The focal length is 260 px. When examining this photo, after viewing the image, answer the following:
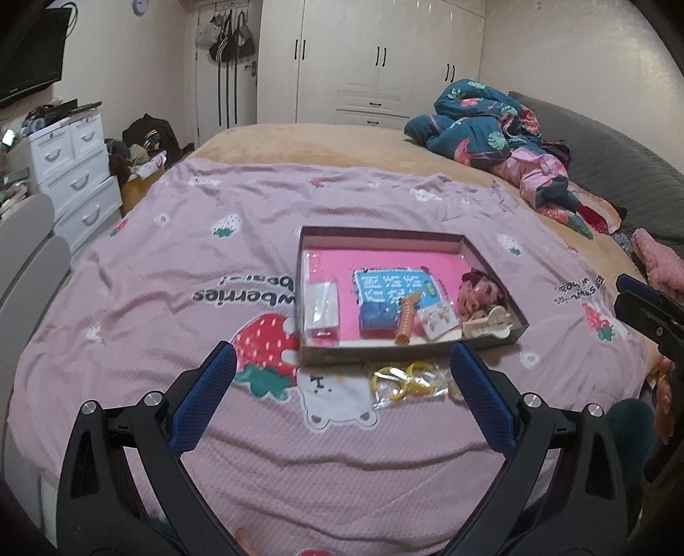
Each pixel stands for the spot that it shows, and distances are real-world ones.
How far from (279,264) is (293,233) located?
0.087 metres

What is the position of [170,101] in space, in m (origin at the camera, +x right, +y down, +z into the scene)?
(-1.831, -1.834, 1.928)

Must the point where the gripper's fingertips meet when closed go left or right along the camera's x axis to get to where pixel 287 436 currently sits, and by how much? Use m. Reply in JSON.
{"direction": "left", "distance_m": 0.048}

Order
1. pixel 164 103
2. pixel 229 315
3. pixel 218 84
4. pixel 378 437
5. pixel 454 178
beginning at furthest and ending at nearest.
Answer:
pixel 218 84 → pixel 164 103 → pixel 454 178 → pixel 229 315 → pixel 378 437

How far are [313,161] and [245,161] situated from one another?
231 millimetres

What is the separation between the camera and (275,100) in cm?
212.8

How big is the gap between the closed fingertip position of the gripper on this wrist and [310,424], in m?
0.135

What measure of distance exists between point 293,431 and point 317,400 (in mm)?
41

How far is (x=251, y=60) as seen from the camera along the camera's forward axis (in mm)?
2159

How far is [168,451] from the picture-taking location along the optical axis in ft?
0.129

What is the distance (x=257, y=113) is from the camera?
7.164 feet

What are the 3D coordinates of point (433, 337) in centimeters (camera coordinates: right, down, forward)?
(11.2, 7.9, 30.3)

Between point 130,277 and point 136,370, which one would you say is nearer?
point 136,370

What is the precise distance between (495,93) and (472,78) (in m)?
1.691

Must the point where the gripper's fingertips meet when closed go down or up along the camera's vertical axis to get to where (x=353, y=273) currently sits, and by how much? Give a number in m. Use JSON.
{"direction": "up", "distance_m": 0.033}

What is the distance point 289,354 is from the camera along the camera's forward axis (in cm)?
27.5

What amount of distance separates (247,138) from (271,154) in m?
0.355

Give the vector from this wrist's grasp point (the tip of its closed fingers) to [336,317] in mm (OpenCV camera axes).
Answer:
(-6, 16, 169)

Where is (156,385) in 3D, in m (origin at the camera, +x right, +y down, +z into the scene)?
(-0.194, 0.119, 0.207)

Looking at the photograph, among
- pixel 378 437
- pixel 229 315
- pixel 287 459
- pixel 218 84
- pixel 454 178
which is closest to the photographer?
pixel 287 459

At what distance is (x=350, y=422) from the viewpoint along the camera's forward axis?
0.718ft

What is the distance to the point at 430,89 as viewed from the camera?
220.7 centimetres

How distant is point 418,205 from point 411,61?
8.227 ft

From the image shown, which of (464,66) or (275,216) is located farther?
(464,66)

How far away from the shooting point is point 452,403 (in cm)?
23.9

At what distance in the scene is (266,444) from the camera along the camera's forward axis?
19.0 cm

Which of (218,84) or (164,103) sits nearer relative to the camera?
(164,103)
